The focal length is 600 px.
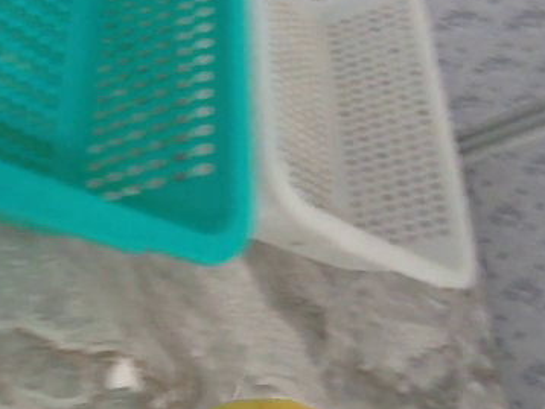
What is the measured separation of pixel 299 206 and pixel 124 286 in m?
0.11

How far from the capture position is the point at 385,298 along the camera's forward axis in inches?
22.59

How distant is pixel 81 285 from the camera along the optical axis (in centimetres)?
31.0

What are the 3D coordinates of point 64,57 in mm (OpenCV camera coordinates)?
(-120, -85, 340)

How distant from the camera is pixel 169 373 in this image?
1.114 feet

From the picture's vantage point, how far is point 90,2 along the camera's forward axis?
0.37 metres

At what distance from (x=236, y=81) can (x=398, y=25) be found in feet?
1.11

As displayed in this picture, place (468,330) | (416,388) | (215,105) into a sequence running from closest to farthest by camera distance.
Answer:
(215,105)
(416,388)
(468,330)

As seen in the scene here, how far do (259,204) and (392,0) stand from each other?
354 mm

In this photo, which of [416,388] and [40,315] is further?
[416,388]

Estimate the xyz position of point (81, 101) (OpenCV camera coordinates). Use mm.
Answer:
(-109, -59, 337)

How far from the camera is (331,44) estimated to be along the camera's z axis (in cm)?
60.6

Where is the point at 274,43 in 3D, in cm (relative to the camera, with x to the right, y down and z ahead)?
(0.2, -14.5, 53.8)

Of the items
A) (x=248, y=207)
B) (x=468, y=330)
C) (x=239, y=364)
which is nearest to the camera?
(x=248, y=207)

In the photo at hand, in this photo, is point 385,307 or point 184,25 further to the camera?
point 385,307

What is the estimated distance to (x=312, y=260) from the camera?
49.4 cm

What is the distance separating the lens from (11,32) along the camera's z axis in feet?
1.05

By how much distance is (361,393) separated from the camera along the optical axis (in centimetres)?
49.2

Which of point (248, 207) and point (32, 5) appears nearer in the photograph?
point (248, 207)

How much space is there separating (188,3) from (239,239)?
14.8cm

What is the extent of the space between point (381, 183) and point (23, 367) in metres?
0.35

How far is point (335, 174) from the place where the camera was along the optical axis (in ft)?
1.79

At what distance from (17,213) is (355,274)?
15.72 inches
